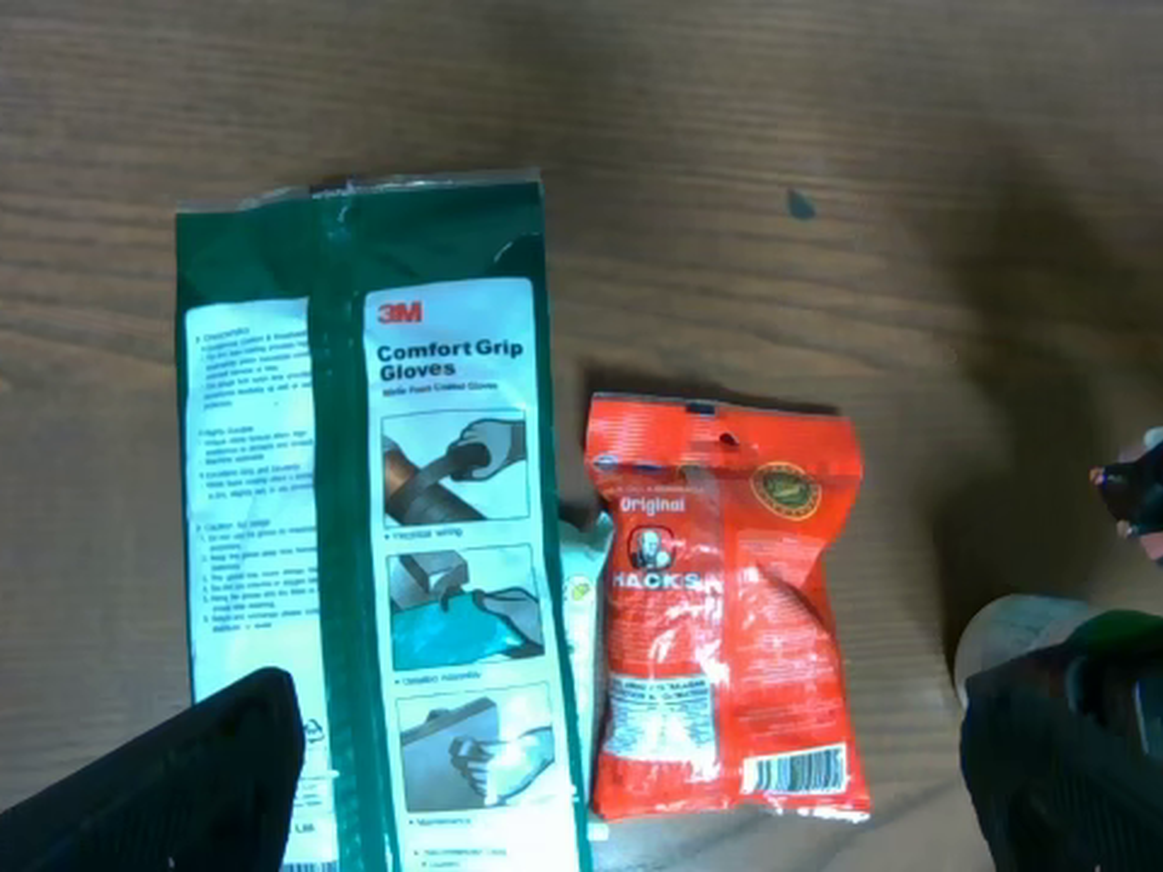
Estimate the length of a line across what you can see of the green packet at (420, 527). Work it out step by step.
True size ≈ 13.1 cm
Opposite edges: (188, 543), (555, 519)
Size in the image = √((555 - 188)² + (543 - 519)²) = 368 px
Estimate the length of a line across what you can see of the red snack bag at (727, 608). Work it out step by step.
True size ≈ 15.3 cm
Opposite edges: (723, 405), (731, 805)
Size in the image = √((731 - 723)² + (805 - 405)²) = 400 px
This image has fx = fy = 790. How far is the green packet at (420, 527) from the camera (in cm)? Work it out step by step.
Depth = focal length · true size / size in the image = 790 · 13.1 / 368 = 28.1 cm
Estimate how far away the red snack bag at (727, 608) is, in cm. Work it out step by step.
Depth = focal length · true size / size in the image = 790 · 15.3 / 400 = 30.2 cm
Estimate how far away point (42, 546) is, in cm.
27.9
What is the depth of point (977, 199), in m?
0.371
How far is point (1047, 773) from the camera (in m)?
0.077
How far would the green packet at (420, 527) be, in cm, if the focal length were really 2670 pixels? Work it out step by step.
Depth = focal length · true size / size in the image = 2670 · 13.1 / 368 = 95.0 cm
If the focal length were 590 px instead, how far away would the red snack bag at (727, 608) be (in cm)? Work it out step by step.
Depth = focal length · true size / size in the image = 590 · 15.3 / 400 = 22.6 cm
